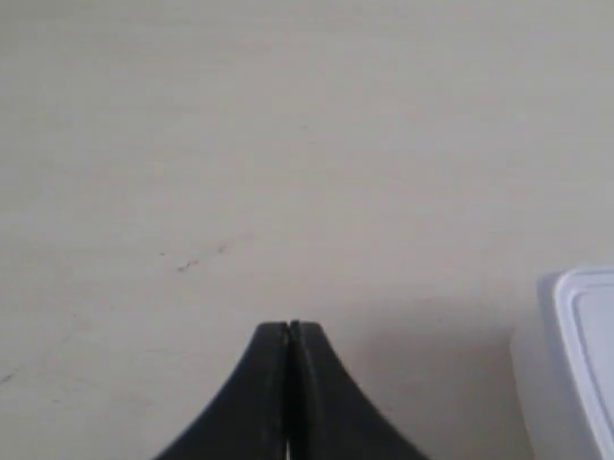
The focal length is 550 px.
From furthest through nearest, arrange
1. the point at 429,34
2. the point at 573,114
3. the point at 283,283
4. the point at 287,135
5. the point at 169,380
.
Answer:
the point at 429,34 > the point at 573,114 > the point at 287,135 > the point at 283,283 > the point at 169,380

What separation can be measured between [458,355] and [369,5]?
35.4 centimetres

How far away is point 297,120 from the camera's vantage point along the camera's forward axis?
436mm

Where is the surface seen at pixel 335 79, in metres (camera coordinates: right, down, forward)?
(0.024, -0.127, 0.468)

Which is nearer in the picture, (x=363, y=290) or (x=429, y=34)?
(x=363, y=290)

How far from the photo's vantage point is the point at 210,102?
1.434 feet

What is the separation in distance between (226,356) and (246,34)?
0.300 metres

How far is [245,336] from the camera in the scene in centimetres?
32.8

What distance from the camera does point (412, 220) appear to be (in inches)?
15.40

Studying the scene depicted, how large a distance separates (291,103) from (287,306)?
18.2 cm

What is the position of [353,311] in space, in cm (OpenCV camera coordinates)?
(2.9, 5.0, 34.6)

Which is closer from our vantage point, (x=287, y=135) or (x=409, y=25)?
(x=287, y=135)

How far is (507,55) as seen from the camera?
51.0 centimetres

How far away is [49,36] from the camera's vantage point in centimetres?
46.1

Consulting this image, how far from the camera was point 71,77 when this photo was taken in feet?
1.429

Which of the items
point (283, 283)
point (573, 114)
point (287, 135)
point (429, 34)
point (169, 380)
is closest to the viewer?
point (169, 380)

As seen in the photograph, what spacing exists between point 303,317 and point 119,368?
0.109 meters

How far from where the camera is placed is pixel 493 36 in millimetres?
524

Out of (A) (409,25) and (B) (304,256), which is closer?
(B) (304,256)

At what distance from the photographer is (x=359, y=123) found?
0.441 meters

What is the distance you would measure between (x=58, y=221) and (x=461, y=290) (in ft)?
0.869

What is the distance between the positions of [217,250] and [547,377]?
0.702 feet

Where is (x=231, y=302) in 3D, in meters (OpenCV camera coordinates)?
(-0.046, 0.045, 0.340)
